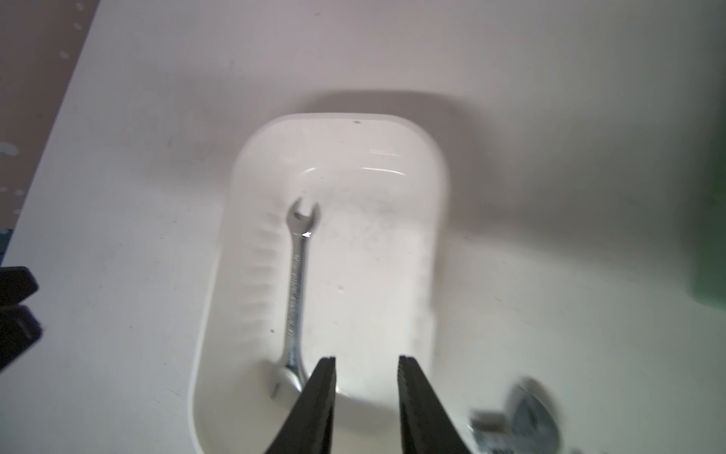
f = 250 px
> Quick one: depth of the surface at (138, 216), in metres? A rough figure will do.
In camera coordinates, the surface at (138, 216) has a depth of 0.30 m.
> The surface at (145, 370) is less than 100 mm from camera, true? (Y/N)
N
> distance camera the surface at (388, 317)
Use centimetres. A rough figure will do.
The surface at (388, 317) lies at roughly 21 cm from the camera.
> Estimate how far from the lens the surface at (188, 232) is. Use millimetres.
The camera is separated from the surface at (188, 232) by 280 mm.
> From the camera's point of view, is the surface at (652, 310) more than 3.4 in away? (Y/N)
Y
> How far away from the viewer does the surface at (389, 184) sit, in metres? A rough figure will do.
The distance from the camera to the surface at (389, 184) is 0.23 m.
